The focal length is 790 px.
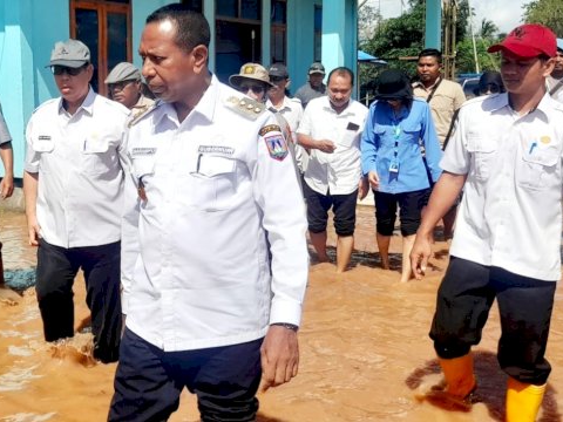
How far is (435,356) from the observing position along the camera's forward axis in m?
5.08

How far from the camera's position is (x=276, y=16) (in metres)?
16.2

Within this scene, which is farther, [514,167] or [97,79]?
[97,79]

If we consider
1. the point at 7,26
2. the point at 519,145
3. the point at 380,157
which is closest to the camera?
the point at 519,145

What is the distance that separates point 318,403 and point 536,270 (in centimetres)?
141

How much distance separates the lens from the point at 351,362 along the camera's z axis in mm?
4953

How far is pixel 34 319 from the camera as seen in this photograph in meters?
5.85

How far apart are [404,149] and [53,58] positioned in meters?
3.21

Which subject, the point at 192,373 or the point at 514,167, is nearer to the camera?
the point at 192,373

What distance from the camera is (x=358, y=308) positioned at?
244 inches

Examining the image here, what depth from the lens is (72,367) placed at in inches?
186

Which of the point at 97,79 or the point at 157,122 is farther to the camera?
the point at 97,79

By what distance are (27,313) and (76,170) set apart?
200cm

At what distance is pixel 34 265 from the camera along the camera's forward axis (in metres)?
7.79

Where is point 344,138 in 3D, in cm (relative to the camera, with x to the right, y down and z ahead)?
(56, -64, 711)

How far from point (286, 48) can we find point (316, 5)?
158 centimetres

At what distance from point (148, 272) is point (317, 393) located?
6.71 feet

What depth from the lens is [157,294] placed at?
8.72 ft

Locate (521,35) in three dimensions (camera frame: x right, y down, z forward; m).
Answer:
(1.07, -0.78, 3.57)

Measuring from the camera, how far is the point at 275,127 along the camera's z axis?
8.63 feet

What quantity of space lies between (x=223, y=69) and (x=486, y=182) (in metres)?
11.8

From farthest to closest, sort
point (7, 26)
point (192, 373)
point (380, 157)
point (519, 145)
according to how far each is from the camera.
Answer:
point (7, 26) > point (380, 157) > point (519, 145) > point (192, 373)

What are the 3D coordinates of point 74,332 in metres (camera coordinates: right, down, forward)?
(-1.33, 0.78, 5.08)
